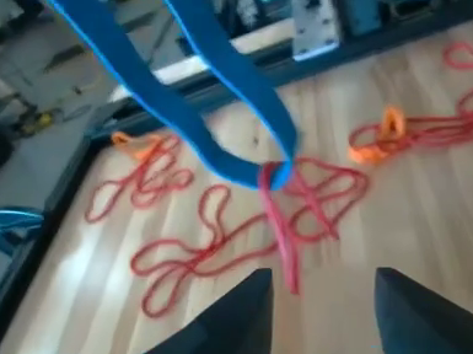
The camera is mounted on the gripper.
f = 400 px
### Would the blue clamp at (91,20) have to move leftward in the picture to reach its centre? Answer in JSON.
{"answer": "no"}

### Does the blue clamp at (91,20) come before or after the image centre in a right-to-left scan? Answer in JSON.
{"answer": "after"}

